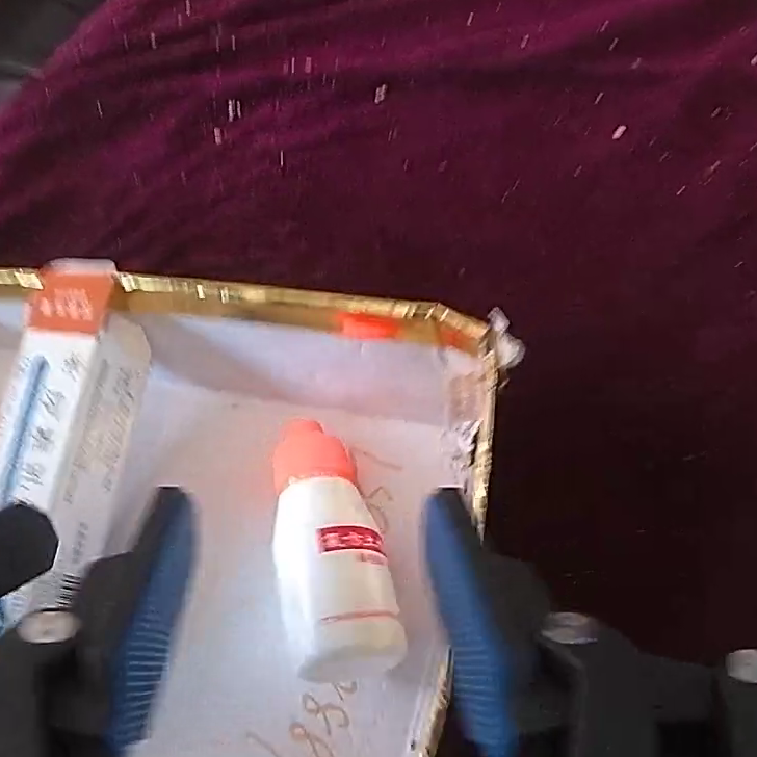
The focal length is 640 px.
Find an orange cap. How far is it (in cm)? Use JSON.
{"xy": [314, 455], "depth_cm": 16.4}
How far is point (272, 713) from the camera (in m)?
0.15
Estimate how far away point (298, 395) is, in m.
0.19
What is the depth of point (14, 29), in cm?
101.4
